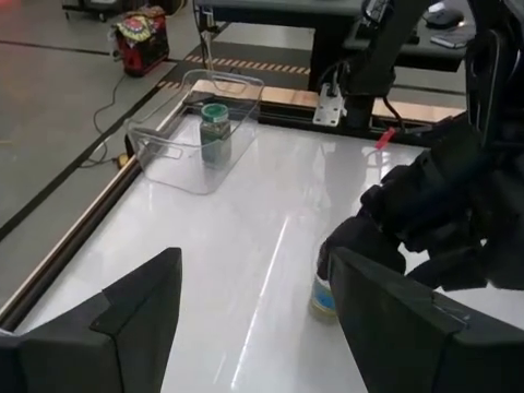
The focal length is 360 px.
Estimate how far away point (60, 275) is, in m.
0.49
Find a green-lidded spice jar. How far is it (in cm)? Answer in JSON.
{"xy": [215, 126], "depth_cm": 59.2}
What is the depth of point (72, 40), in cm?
392.0
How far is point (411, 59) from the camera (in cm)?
93.9
